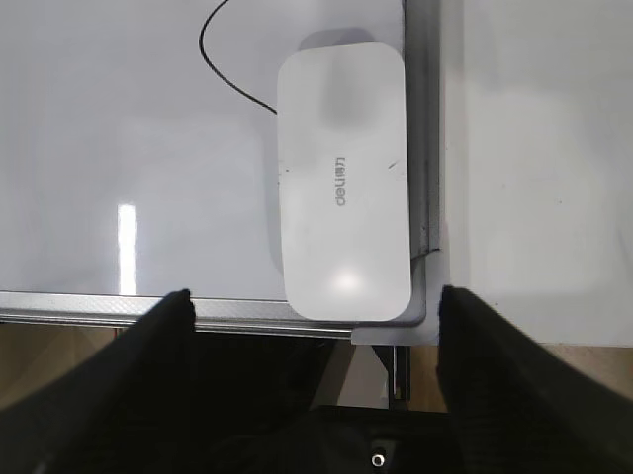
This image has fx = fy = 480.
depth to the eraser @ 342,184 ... 22cm.
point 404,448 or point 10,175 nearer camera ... Point 404,448.
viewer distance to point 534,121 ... 25cm.
